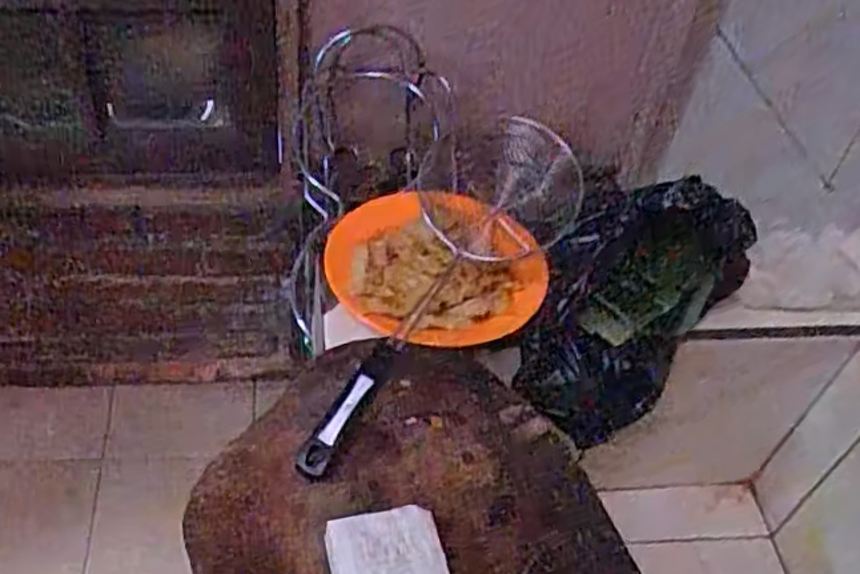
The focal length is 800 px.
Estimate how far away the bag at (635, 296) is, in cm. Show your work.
Edges: (703, 178), (549, 420)
Actual size ≈ 26.1 cm
Size in the image = √((703 - 549)² + (420 - 178)²) = 287 px
Depth = focal length · actual size / size in the image = 800 · 26.1 / 287 = 72.8 cm
